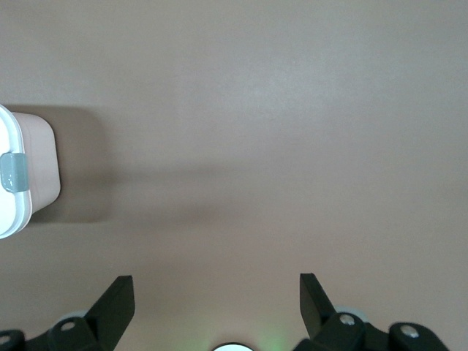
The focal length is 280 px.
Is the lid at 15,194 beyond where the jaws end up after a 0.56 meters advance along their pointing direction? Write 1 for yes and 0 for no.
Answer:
0
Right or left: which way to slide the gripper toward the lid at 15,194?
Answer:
Left.
